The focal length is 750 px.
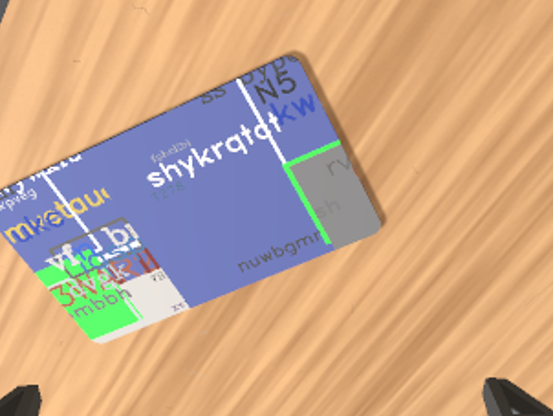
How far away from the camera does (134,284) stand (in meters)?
0.197

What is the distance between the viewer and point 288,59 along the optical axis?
163 mm

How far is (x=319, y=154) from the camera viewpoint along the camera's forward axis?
0.582 ft

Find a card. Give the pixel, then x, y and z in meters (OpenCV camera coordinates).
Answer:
[189,204], at (-0.021, -0.001, 0.183)

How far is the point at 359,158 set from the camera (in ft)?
0.589

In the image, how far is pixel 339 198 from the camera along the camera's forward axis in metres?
0.185

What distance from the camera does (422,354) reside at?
0.217 metres

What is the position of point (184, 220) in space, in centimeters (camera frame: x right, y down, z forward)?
(-2.3, 0.3, 18.6)

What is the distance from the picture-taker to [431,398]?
0.747ft

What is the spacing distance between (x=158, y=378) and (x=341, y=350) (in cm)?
5.3

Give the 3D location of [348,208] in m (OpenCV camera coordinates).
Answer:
(0.018, 0.000, 0.186)

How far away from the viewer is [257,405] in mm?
226
